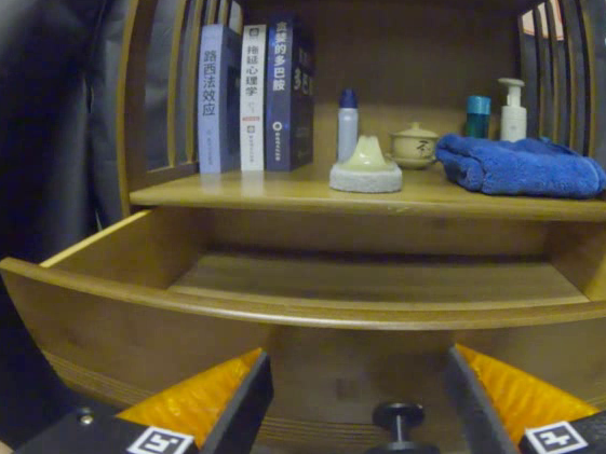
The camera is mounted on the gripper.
Q: How far are the spot at pixel (x=285, y=129) and the spot at pixel (x=78, y=293) from each other?
(1) 39 cm
(2) 26 cm
(3) 91 cm
(4) 60 cm
A: 1
Q: How much is the distance from the spot at pixel (x=206, y=25) to the spot at pixel (x=480, y=286)?
(1) 102 cm
(2) 56 cm
A: 2
Q: How far is the spot at pixel (x=260, y=53) from me, looking through this camera?
(1) 133 cm
(2) 78 cm
(3) 27 cm
(4) 46 cm
A: 4
Q: What's the z-distance of the spot at pixel (x=285, y=129) from the camera?
(1) 49 cm
(2) 28 cm
A: 1
Q: The spot at pixel (x=480, y=286) nearer to the lens than the spot at pixel (x=78, y=293)?
(1) Yes
(2) No
A: 2
Q: What distance separates the spot at pixel (x=206, y=25) from the camera?
(1) 43 cm
(2) 88 cm
A: 1
Q: Find the depth of the spot at pixel (x=382, y=112).
(1) 61 cm
(2) 28 cm
(3) 131 cm
A: 1
